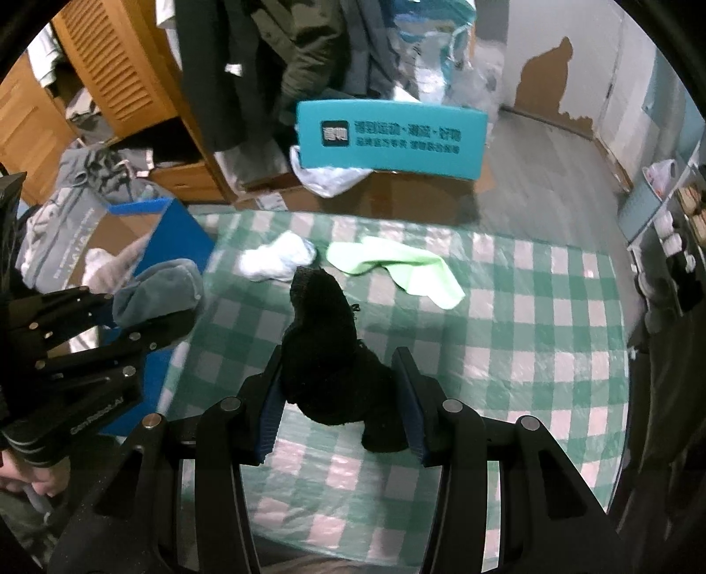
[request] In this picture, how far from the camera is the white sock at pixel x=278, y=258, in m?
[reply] Around 0.30 m.
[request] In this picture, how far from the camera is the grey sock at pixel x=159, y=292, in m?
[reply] Around 0.13 m.
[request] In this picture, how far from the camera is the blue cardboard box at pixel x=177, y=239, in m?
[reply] Around 0.30 m.
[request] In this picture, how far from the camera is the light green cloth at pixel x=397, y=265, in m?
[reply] Around 0.30 m.
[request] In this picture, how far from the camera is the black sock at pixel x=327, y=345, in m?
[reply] Around 0.10 m.
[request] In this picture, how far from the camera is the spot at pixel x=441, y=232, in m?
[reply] Around 0.32 m.
